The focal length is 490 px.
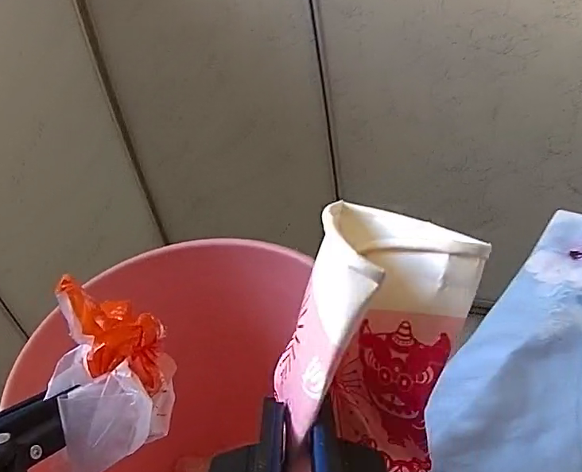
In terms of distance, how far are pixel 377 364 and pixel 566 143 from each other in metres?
0.58

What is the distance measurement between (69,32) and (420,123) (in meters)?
0.56

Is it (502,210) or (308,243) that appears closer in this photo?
(502,210)

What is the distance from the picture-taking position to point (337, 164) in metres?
0.73

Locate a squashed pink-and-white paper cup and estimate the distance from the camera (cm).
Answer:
(376,340), 12.3 cm

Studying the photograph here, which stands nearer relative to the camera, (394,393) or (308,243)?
(394,393)

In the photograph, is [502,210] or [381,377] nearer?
[381,377]

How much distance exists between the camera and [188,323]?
36.0 centimetres

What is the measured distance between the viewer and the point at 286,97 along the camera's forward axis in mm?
686

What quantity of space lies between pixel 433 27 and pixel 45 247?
63.5 centimetres

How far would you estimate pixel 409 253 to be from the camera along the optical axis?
112 millimetres

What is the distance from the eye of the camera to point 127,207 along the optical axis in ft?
2.87

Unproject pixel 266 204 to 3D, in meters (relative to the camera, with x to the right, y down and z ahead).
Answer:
(-0.041, -0.054, 0.833)

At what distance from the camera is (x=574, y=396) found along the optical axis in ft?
0.69

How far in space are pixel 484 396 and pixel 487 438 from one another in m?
0.02

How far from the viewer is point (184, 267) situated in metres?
0.34

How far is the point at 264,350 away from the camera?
371 mm

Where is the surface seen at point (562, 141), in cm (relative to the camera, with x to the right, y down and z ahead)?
(35.5, -13.2, 56.6)
